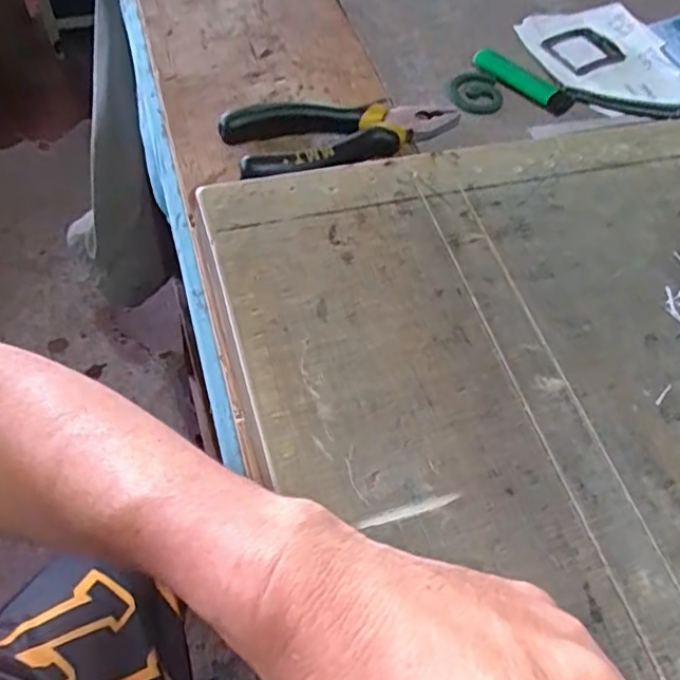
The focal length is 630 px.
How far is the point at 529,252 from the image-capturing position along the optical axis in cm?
34.8

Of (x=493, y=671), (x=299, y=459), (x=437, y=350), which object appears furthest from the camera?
(x=437, y=350)

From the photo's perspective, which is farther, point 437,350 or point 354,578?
point 437,350

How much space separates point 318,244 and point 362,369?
78 mm

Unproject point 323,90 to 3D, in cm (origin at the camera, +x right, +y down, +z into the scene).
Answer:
(-1.2, -17.7, 44.6)

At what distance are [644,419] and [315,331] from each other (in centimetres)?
16.3

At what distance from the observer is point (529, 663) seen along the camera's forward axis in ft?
0.544

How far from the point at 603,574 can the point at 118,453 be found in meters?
0.198

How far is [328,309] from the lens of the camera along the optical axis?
31.5 centimetres

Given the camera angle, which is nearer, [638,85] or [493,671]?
[493,671]

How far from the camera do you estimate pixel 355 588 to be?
185mm

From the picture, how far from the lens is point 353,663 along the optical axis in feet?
0.560

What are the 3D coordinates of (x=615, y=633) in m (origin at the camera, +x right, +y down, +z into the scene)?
(0.106, 0.113, 0.243)

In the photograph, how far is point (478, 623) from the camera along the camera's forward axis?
177 millimetres

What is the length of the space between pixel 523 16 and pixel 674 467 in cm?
40.2

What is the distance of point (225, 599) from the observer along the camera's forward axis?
0.187m

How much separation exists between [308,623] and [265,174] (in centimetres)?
26.2

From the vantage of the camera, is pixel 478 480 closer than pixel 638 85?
Yes

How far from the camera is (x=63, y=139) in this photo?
158.6cm

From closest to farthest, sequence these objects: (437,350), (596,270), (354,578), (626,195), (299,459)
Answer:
(354,578) < (299,459) < (437,350) < (596,270) < (626,195)

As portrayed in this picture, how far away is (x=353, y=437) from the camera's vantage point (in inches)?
11.02

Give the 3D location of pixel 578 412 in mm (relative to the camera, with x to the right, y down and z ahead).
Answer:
(113, 34, 297)

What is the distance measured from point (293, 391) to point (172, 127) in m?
0.221
